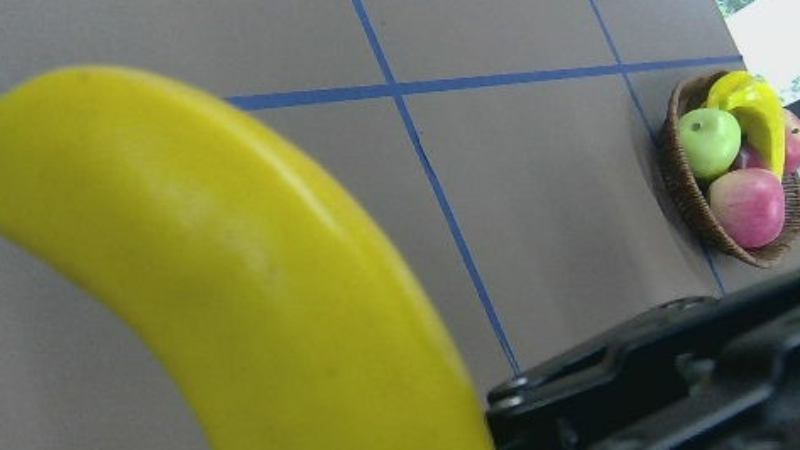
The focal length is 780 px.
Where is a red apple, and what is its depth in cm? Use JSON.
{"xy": [746, 198], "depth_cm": 81.0}
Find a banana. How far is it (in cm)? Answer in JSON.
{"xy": [303, 342], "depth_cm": 10.2}
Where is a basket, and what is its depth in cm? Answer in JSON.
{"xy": [690, 93], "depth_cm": 87.7}
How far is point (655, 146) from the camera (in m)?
0.862
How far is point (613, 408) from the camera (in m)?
0.126
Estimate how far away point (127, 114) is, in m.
0.110
